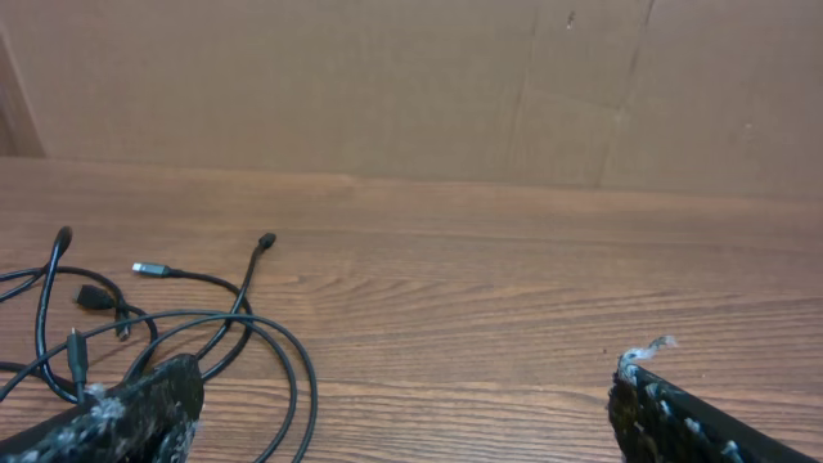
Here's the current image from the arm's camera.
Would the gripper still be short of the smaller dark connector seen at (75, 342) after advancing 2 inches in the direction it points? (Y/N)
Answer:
Y.
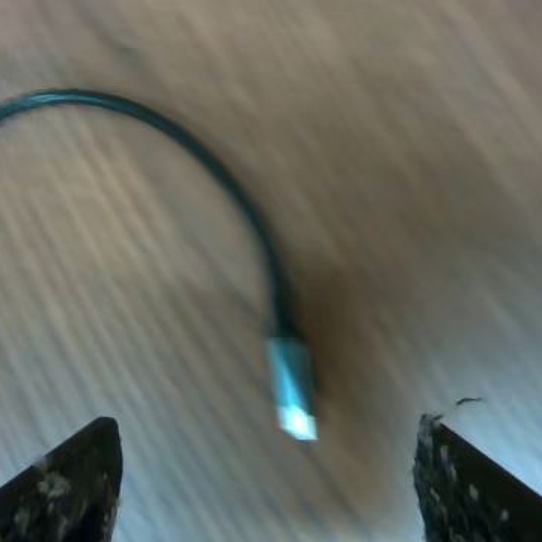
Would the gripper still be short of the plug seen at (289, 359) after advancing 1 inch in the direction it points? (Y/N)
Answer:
Y.
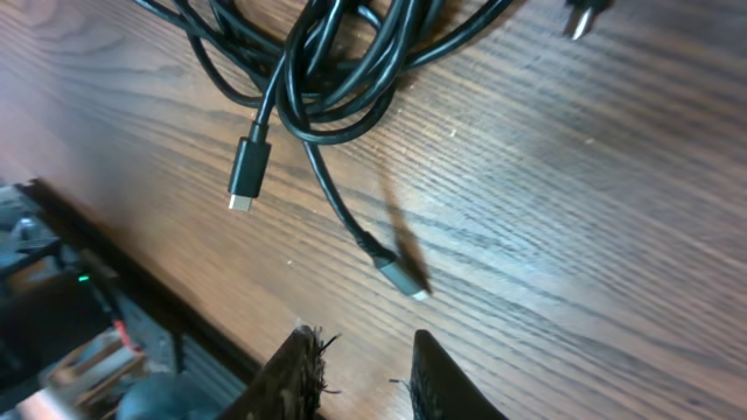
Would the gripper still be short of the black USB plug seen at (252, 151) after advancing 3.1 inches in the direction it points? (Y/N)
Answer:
N.
